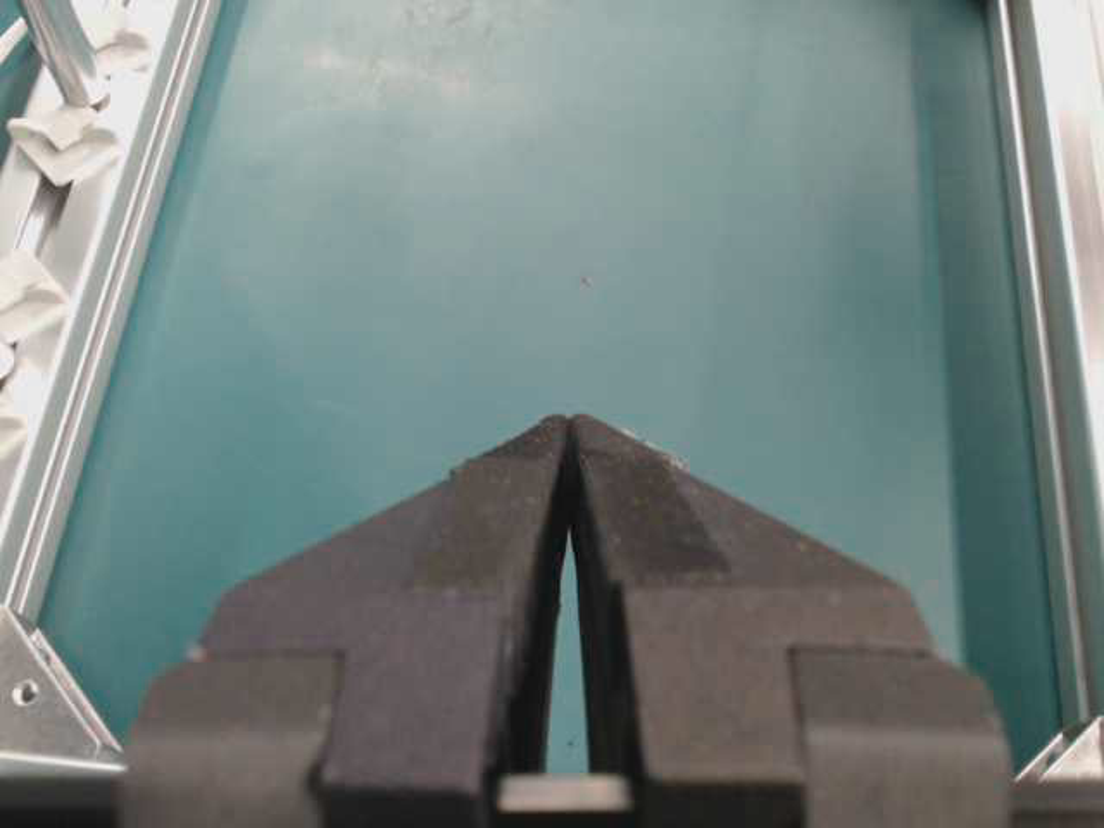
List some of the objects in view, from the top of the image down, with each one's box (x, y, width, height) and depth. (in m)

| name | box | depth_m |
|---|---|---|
| metal rod | [19, 0, 88, 107] | 0.257 |
| white plastic clip | [83, 0, 69, 78] | 0.288 |
| silver metal rail | [990, 0, 114, 724] | 0.316 |
| white plastic clip | [9, 107, 112, 79] | 0.271 |

